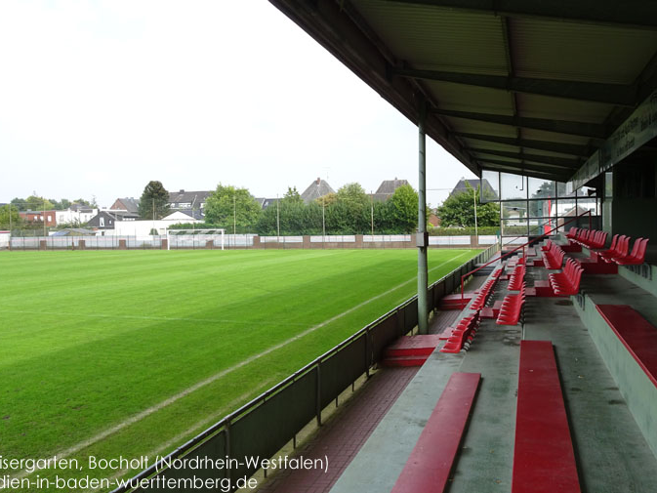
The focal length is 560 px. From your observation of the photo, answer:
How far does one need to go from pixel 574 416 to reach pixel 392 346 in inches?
250

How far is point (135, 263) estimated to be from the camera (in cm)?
3986

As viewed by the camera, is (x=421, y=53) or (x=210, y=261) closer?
(x=421, y=53)

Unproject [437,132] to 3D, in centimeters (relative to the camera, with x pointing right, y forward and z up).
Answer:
(293, 1504, 307)

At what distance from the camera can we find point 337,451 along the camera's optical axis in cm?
666

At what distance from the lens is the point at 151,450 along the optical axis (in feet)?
22.4

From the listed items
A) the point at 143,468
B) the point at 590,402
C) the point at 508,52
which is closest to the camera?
the point at 590,402

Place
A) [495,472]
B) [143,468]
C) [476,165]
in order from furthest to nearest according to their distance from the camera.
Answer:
1. [476,165]
2. [143,468]
3. [495,472]

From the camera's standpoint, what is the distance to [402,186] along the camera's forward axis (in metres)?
75.1

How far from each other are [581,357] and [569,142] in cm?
1045

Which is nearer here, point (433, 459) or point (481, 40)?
point (433, 459)

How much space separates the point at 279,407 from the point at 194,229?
7523 cm

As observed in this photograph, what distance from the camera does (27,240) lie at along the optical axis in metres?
66.4

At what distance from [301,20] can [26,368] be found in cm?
893

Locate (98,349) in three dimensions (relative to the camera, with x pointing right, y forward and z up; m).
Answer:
(-5.29, 12.64, -2.35)

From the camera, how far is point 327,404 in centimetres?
795

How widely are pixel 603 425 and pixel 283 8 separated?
4866 millimetres

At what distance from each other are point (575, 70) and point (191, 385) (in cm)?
789

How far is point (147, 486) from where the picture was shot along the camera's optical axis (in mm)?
4106

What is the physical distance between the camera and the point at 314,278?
27.1 metres

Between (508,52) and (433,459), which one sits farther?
(508,52)

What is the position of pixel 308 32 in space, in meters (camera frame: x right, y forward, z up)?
(-0.23, 6.51, 2.50)

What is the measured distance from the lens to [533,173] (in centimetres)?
2682
